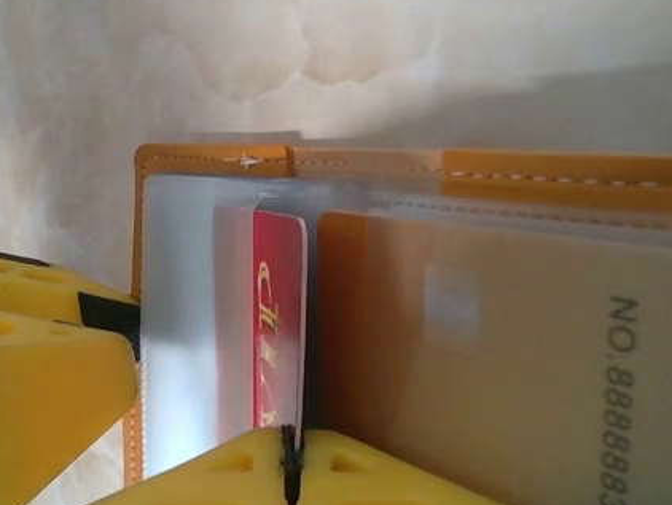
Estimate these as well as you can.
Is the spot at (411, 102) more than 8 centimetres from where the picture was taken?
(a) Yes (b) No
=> (a)
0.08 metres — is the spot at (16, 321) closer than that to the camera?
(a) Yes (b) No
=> (b)
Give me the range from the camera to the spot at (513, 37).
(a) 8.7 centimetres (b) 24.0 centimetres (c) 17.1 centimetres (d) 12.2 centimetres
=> (a)
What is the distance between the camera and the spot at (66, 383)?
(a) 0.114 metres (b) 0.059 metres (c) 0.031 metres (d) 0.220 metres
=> (a)
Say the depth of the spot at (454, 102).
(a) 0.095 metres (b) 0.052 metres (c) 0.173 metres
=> (a)
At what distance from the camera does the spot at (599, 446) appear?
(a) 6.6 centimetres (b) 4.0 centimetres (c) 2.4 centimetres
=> (a)
